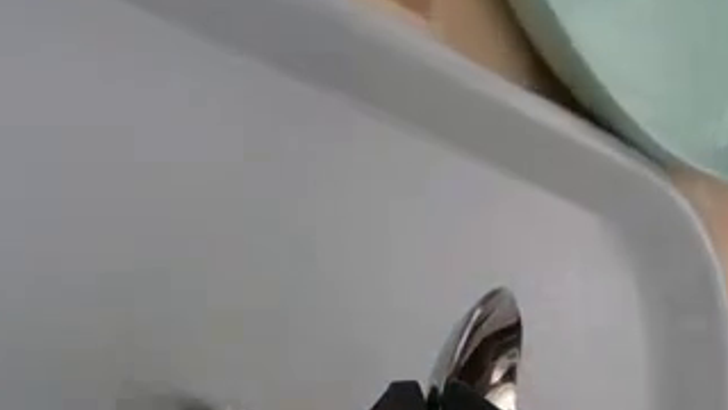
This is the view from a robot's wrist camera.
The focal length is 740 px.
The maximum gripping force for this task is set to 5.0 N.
> Taking depth into account, what's the distance between the bowl at pixel x=660, y=7 and the point at x=176, y=320? Use metres. Format: JSON
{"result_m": 0.290}
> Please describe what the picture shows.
A close view from above shows a shiny metal utensil at a dark gripper's tips over a pale grey tray, with part of a light green dish on a wooden-looking surface beyond the tray's rim.
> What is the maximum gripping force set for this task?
5.0 N
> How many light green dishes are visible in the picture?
There is one light green dish visible.
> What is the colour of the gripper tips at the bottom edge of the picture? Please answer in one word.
Black
